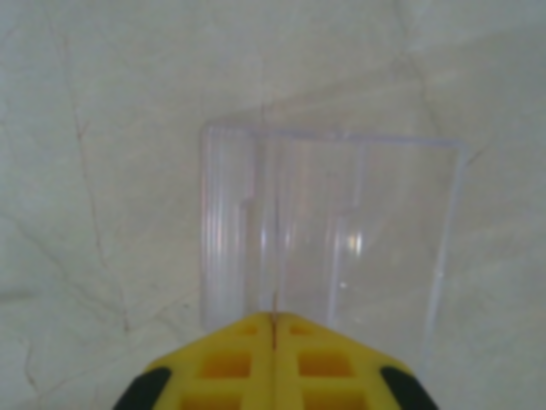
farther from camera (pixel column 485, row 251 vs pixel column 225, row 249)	pixel column 485, row 251
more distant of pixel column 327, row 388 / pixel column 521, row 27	pixel column 521, row 27
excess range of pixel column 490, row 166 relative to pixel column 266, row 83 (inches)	1
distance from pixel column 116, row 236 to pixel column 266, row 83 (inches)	4
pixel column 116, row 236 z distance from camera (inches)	6
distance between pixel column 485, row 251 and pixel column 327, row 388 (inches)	7
